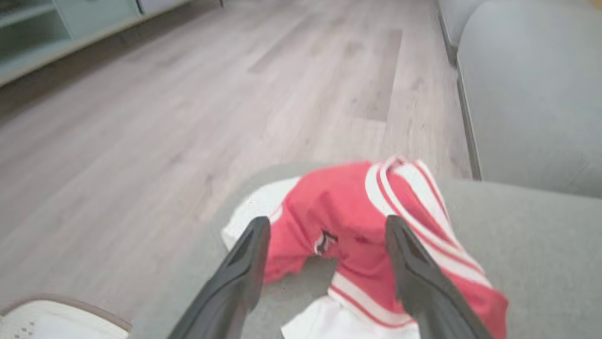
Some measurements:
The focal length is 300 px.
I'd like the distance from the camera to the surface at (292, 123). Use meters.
1.172m
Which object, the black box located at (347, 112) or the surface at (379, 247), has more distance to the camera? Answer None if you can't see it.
None
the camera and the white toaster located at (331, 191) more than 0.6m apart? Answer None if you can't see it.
None
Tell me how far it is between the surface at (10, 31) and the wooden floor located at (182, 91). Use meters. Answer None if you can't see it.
0.808m
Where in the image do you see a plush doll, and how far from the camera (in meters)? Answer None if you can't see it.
None
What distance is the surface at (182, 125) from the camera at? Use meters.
1.206m
